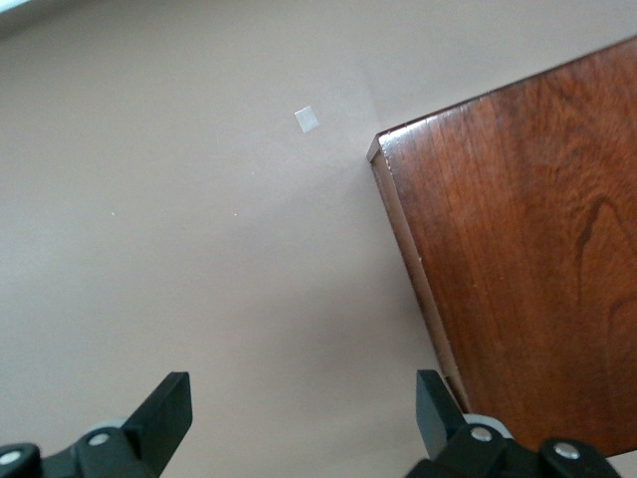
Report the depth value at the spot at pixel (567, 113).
31.0 cm
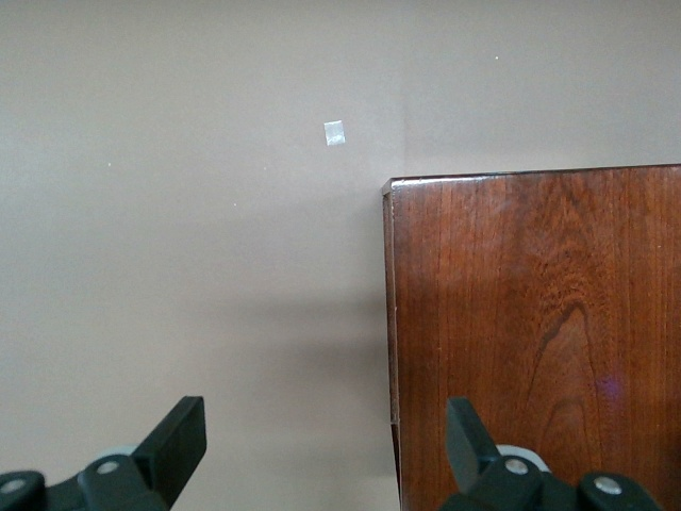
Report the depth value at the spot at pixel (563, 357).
36.2 cm
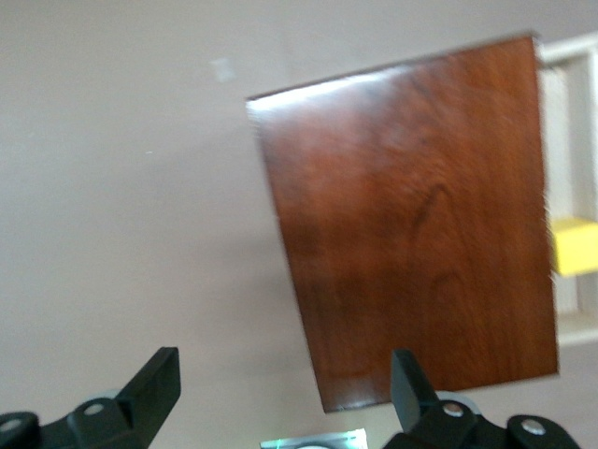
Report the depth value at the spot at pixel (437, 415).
10.3 cm
